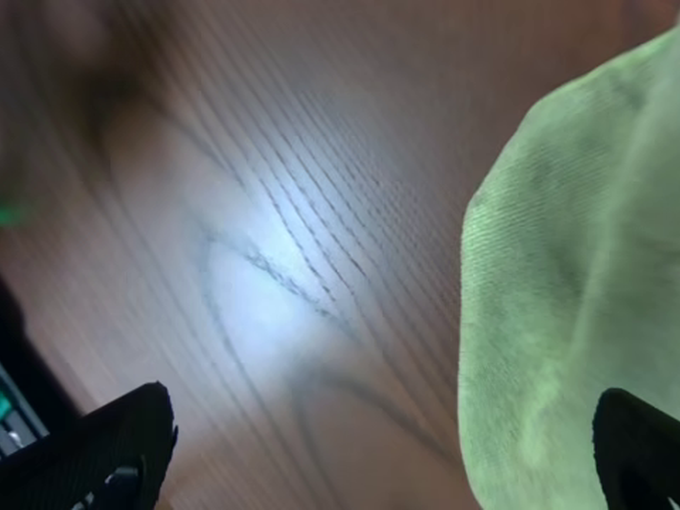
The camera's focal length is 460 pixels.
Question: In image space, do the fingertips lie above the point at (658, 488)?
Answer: Yes.

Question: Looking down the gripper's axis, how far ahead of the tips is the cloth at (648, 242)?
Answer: 112 millimeters.

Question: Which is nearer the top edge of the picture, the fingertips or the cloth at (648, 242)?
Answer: The cloth at (648, 242).

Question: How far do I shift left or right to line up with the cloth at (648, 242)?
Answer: Right: 117 millimeters.

